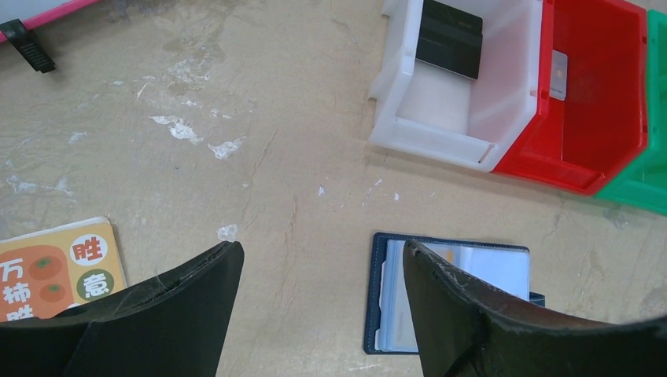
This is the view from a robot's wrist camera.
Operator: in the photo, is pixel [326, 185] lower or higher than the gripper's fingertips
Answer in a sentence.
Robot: Pixel [326, 185] is higher in the photo.
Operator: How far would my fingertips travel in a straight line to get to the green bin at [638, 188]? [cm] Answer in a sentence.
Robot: The Euclidean distance from the gripper fingertips to the green bin at [638, 188] is 36.6 centimetres.
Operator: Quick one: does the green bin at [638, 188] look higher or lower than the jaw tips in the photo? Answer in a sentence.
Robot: The green bin at [638, 188] is higher in the photo.
